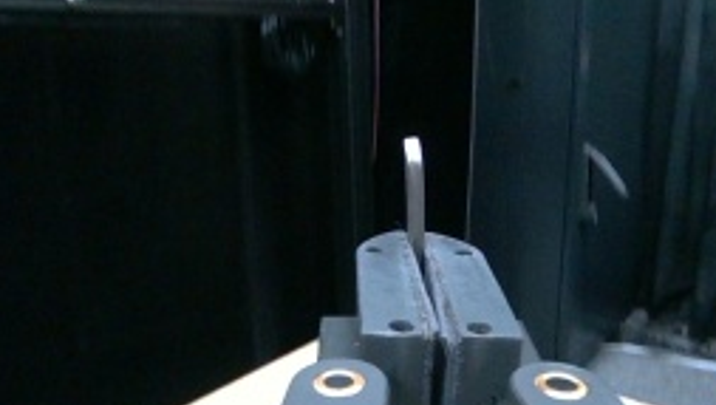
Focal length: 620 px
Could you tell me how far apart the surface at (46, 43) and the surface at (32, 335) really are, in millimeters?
~536 millimeters
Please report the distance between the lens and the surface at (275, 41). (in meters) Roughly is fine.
~1.47 meters
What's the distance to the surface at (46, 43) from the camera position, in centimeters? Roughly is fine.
~112 centimeters
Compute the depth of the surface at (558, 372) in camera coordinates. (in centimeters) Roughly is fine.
~7 centimeters
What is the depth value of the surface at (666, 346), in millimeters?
~1939 millimeters
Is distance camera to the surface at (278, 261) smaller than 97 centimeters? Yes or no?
no
